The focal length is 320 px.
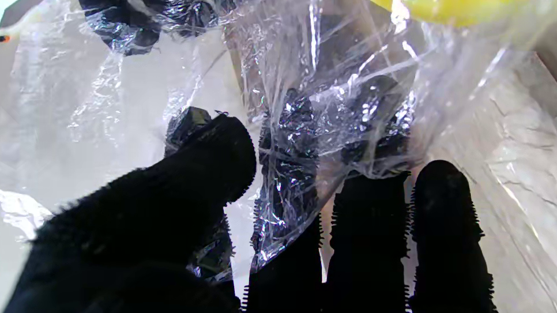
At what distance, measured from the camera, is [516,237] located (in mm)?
268

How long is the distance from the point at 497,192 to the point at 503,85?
123mm

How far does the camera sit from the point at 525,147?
7.71 inches

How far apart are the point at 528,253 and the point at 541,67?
6.89 inches

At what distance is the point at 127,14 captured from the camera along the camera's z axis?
0.564 feet

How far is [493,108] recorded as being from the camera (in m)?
0.23

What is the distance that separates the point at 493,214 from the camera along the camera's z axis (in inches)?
12.14

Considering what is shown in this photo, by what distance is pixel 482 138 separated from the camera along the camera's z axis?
26.8 cm

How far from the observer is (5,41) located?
0.90m

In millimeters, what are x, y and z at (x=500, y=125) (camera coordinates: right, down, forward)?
(162, -23, 224)

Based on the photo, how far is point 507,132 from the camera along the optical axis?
8.46 inches

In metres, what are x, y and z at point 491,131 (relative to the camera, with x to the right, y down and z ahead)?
(0.171, -0.020, 0.246)

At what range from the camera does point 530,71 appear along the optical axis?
16.7 cm

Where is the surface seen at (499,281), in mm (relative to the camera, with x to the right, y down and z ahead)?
(261, 146, 359)
